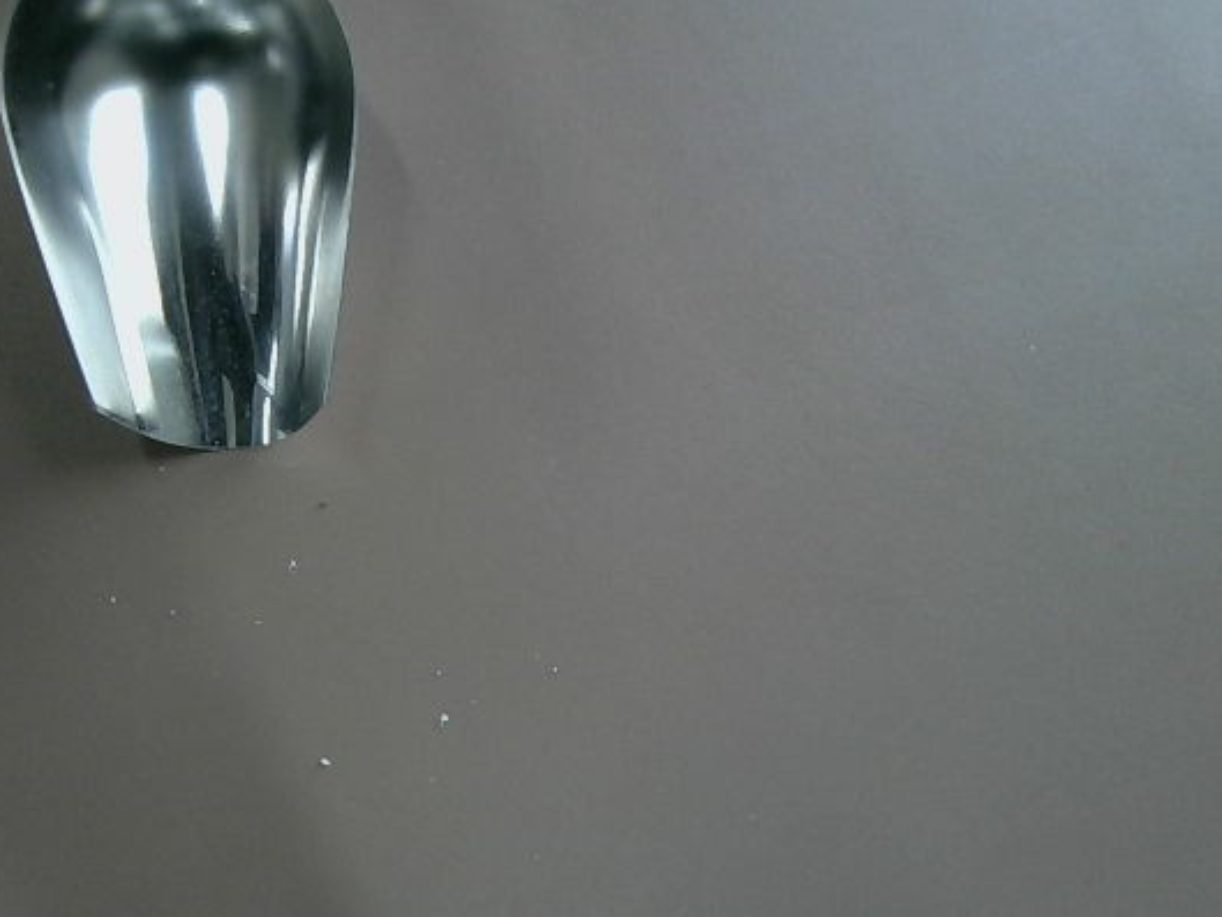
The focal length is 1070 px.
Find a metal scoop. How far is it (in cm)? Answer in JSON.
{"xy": [190, 195], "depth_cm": 30.5}
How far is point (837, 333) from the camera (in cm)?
33.7
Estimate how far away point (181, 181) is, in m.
0.305
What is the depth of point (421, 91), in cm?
33.0
